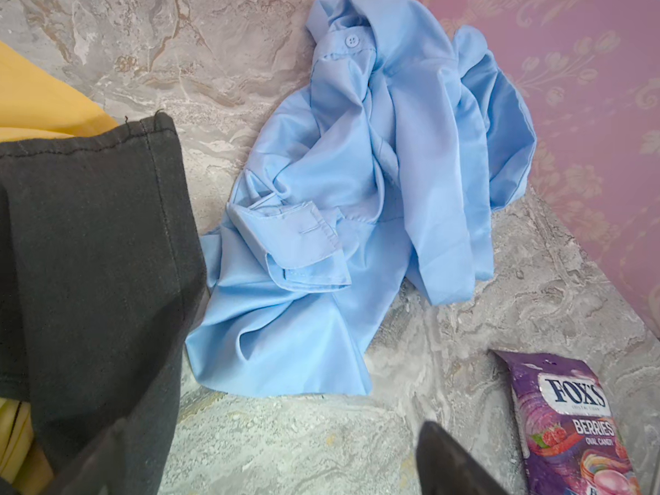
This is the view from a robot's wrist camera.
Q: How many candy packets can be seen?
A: Just one.
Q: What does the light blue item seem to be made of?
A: Smooth woven fabric.
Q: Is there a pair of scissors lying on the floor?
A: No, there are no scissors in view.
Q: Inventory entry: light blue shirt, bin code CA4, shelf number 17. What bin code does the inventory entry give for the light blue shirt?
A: The bin code given for the shirt is CA4.
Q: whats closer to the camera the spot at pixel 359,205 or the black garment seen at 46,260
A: The black garment seen at 46,260.
